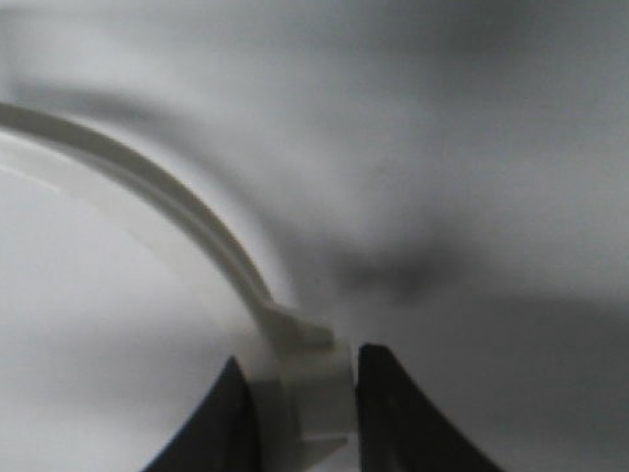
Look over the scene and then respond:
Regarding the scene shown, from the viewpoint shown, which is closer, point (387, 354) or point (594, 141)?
point (387, 354)

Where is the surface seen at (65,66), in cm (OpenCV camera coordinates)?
(-5.0, -3.4, 12.8)

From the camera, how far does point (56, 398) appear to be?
0.149m

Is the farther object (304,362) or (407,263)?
(407,263)

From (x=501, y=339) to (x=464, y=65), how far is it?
0.059 metres

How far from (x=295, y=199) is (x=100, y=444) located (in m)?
0.075

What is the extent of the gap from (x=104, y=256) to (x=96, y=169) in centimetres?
5.5

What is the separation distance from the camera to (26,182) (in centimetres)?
13.2

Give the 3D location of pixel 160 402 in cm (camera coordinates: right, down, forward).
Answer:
(-3.6, 3.9, 14.8)

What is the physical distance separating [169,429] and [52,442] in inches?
1.08

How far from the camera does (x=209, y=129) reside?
5.14 inches

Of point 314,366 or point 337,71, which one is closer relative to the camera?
point 314,366

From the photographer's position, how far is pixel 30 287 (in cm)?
14.2

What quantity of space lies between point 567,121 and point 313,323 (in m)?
0.067

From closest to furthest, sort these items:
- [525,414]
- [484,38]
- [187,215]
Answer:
[187,215] → [484,38] → [525,414]

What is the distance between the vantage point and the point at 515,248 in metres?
0.134

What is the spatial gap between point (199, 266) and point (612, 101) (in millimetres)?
87

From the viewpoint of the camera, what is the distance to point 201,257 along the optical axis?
9.0cm

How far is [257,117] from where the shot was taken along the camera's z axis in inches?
5.09

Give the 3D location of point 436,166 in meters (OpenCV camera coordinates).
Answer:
(0.025, -0.014, 0.130)

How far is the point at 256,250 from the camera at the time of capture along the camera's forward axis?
0.137 metres

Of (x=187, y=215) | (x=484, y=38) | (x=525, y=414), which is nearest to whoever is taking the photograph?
(x=187, y=215)

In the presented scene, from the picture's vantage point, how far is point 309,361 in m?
0.096
